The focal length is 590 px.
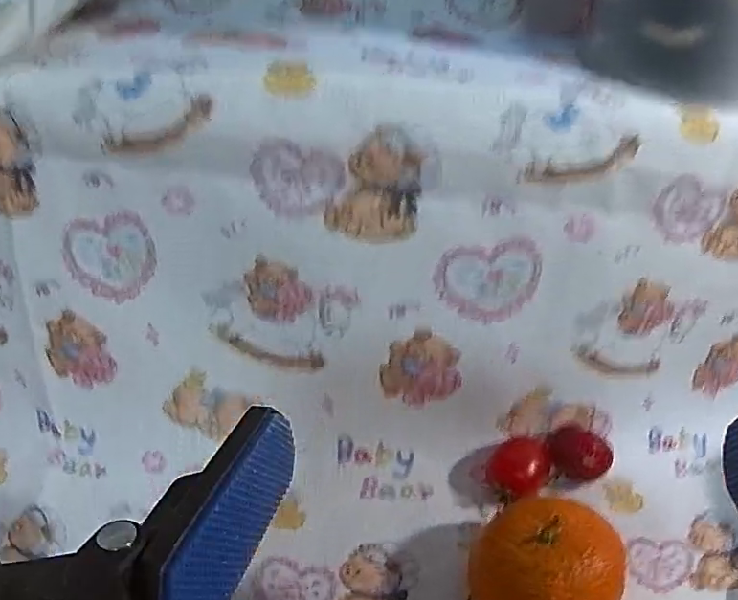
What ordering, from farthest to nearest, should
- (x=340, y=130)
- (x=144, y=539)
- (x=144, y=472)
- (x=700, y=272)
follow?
1. (x=144, y=472)
2. (x=700, y=272)
3. (x=340, y=130)
4. (x=144, y=539)

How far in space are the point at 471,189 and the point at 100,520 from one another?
0.18 metres

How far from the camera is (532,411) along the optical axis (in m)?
0.22

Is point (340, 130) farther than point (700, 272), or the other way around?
point (700, 272)

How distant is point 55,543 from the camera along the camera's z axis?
0.611 ft

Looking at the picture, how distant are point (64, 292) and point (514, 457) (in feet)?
0.58

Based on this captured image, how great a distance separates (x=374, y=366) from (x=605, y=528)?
98 millimetres

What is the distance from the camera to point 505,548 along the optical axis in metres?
0.16

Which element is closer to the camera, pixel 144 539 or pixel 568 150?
pixel 144 539

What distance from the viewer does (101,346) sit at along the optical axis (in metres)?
0.21

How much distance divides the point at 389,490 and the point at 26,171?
17.4 cm

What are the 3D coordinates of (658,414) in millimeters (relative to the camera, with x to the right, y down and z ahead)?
(123, 52, 230)

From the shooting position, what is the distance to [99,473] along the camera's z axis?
0.710 ft

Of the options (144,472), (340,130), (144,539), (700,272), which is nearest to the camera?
(144,539)

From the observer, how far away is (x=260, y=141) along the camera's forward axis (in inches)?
6.60

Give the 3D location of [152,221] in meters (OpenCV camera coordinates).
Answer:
(-0.072, -0.024, 0.184)

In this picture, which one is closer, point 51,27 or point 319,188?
point 319,188

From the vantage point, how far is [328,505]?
0.697 feet

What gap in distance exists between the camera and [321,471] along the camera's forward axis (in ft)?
0.73

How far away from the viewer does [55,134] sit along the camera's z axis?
6.56 inches

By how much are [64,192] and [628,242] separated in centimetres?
19.3

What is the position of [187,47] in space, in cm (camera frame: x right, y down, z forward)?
(-6.8, -8.5, 18.7)

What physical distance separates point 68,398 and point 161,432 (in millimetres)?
42
